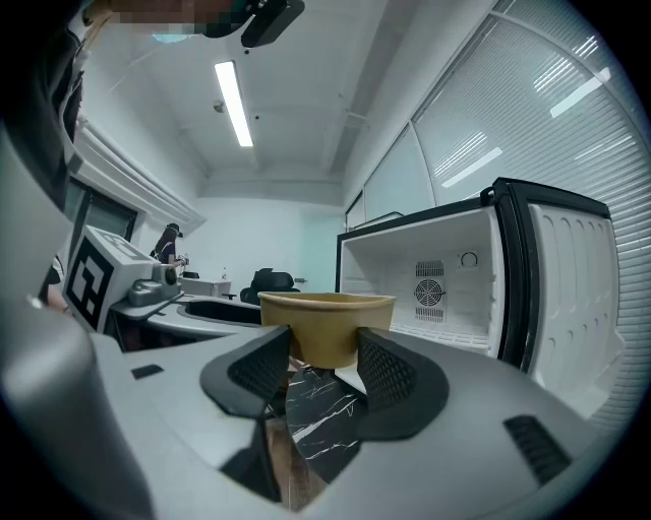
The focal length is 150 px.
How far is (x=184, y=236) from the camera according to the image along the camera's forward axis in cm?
233.6

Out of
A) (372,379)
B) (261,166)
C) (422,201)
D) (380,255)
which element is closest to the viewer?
(372,379)

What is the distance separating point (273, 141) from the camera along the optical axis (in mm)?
2269

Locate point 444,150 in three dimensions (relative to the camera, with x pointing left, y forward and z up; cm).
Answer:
(-76.5, 73.2, 67.5)

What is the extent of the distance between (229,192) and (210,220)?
0.674 metres

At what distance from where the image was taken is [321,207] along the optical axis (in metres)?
2.868

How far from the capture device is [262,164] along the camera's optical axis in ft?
9.180

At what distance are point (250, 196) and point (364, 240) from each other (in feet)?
9.671

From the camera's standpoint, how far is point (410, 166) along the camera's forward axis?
1.082 metres

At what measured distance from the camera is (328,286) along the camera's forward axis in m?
2.628

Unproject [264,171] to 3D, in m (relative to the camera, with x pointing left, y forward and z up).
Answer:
(1.247, 2.810, 1.727)

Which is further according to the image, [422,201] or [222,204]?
[222,204]

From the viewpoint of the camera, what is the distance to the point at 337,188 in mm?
3002

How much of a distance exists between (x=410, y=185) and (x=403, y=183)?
0.103 meters

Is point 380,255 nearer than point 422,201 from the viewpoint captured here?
Yes

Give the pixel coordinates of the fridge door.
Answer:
[569, 295]

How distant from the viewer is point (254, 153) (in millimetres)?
2299

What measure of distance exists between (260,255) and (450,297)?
8.634 feet
